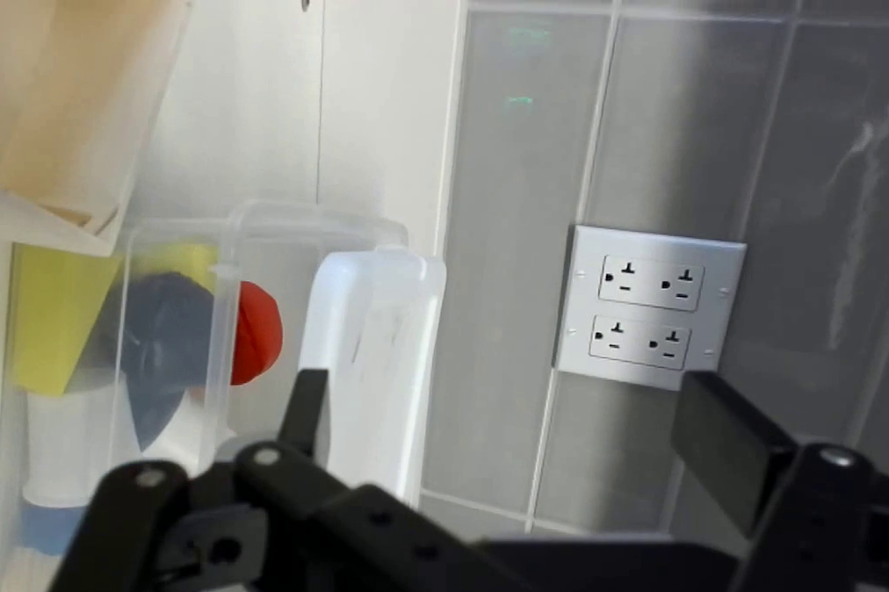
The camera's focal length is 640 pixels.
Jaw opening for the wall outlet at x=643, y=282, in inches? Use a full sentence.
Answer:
From the image, the width of the wall outlet at x=643, y=282 is estimated at 1.2 inches.
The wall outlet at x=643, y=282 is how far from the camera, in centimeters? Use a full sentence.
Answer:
Along the camera's viewing axis, the wall outlet at x=643, y=282 is 45.7 centimeters out.
